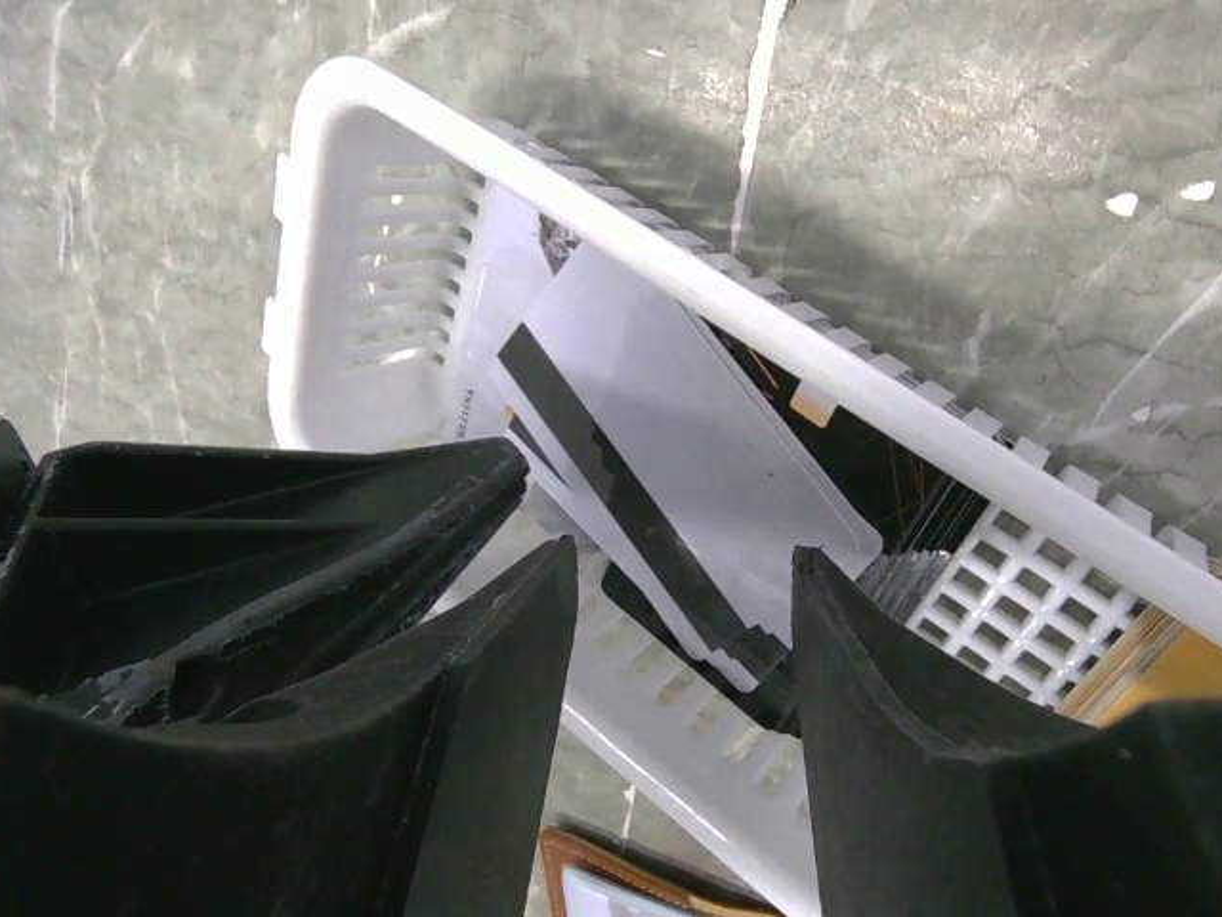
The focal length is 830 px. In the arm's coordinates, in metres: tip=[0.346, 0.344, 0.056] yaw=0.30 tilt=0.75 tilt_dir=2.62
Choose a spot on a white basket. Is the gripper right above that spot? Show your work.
White basket: at (361, 314)
Going straight down, the gripper lands at: (759, 504)
Offset right in the image: about -0.104 m
Offset up in the image: about 0.032 m
Image right, in the arm's axes = (cos(yaw), sin(yaw)) = (cos(0.30), sin(0.30)) = (0.955, 0.296)
Image up, in the arm's axes = (-sin(yaw), cos(yaw)) = (-0.296, 0.955)
Move = offset right * image right + offset up * image up = -0.104 * (0.955, 0.296) + 0.032 * (-0.296, 0.955) = (-0.109, 0.000) m
New position = tip + move = (0.346, 0.344) + (-0.109, 0.000) = (0.237, 0.344) m
Length of the move = sqrt((-0.109)^2 + 0.000^2) = 0.109 m
Lined up (within 0.02 m)? 0.109 >= 0.02, so no
